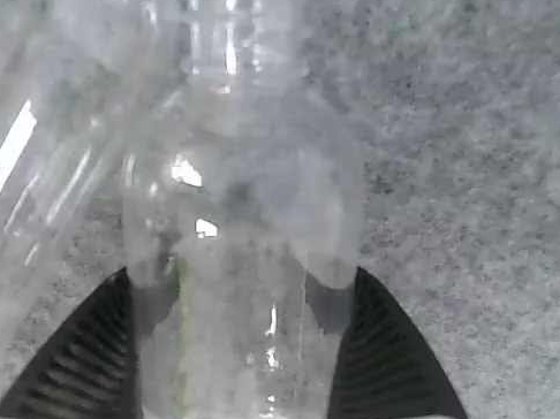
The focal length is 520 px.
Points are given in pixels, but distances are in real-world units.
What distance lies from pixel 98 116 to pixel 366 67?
5.5 cm

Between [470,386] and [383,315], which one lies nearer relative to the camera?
[383,315]

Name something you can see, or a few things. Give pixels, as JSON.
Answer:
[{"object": "open-necked clear bottle", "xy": [235, 174]}]

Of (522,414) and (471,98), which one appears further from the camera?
(522,414)

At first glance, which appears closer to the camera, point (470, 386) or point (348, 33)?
point (348, 33)

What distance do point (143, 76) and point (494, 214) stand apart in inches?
3.23

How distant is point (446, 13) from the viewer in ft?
0.33

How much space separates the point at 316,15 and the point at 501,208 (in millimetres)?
60

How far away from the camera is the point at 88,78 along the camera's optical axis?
10.7 centimetres

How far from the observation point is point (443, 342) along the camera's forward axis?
134 mm

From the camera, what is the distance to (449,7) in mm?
99

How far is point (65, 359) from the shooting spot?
0.09 m

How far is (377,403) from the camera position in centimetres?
9.0

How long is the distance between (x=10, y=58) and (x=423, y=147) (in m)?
0.09

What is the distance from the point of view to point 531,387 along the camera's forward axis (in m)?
0.14

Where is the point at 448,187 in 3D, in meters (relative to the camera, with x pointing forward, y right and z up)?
(0.115, 0.037, 0.005)

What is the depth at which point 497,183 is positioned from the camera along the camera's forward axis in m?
0.12

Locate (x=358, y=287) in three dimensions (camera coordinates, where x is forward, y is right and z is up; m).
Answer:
(0.117, 0.018, -0.017)
